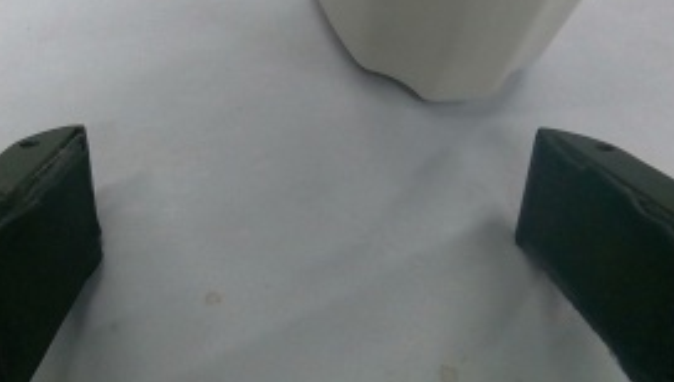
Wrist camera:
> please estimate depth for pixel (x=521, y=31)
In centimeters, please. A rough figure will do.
10cm.
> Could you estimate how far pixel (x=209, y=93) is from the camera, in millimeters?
114mm.
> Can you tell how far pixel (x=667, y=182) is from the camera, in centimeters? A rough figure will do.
8cm.
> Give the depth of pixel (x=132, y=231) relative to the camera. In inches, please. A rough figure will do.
4in.
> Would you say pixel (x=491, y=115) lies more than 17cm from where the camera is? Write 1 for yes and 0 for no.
0
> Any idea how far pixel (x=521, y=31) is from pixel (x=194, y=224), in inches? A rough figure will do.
3in.
